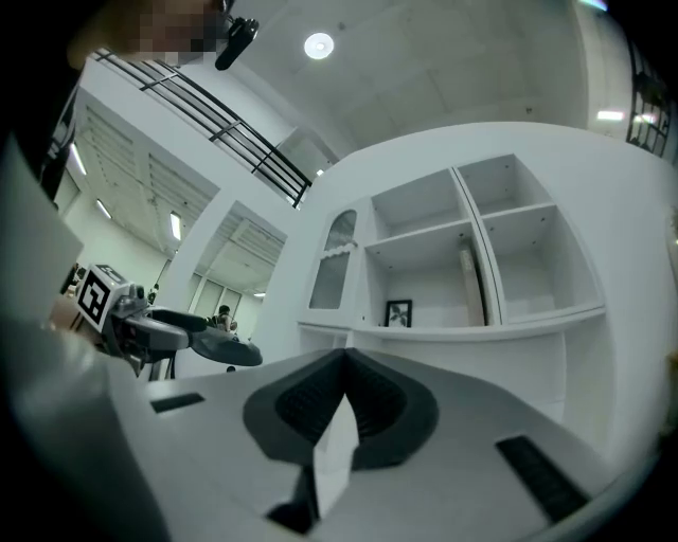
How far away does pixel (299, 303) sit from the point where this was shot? 117.8 cm.
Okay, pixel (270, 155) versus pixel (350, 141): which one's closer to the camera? Pixel (270, 155).
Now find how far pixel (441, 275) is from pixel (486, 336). 33.5 cm.
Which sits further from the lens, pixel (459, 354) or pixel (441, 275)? Pixel (441, 275).
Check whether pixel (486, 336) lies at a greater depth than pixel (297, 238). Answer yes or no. No.
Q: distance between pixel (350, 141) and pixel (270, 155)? 302.9 cm.
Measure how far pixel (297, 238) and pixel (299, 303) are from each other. 87.5 cm.
